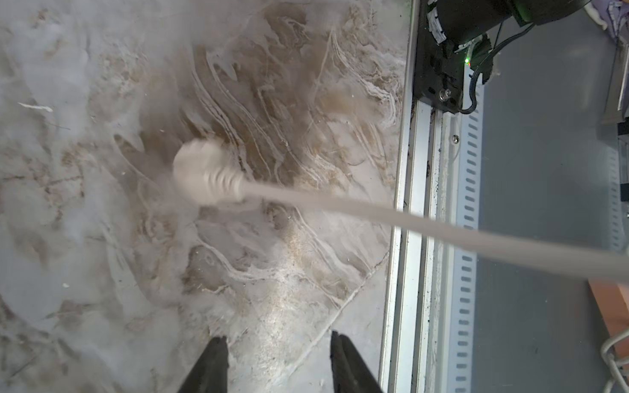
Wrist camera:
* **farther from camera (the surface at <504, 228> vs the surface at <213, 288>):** The surface at <504, 228>.
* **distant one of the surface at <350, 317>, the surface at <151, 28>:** The surface at <350, 317>.
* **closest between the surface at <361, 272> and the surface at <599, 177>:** The surface at <361, 272>.
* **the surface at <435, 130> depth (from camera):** 359 mm.
